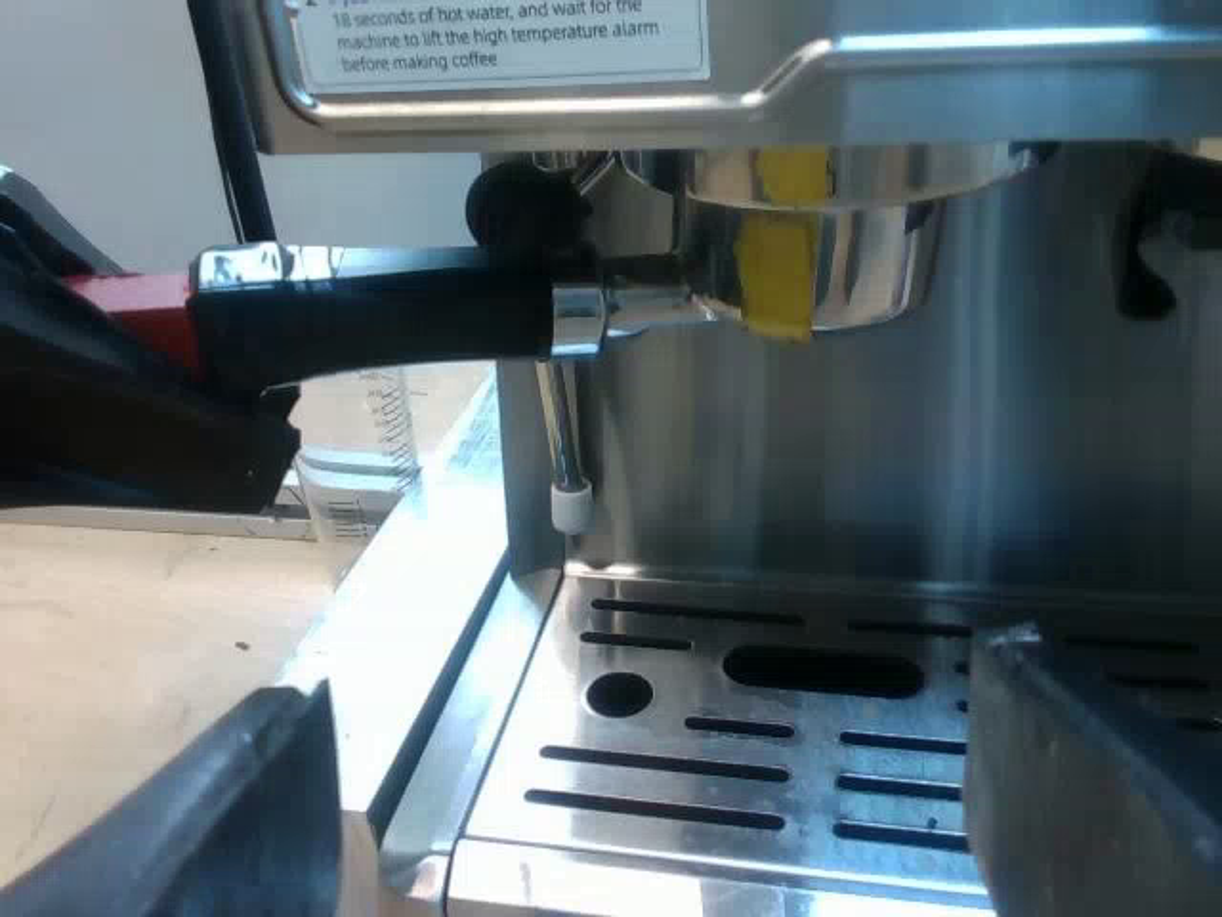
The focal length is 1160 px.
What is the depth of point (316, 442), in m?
0.426
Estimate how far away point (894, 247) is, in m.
0.240
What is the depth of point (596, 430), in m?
0.353
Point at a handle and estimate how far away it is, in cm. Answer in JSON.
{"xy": [281, 314], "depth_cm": 23.6}
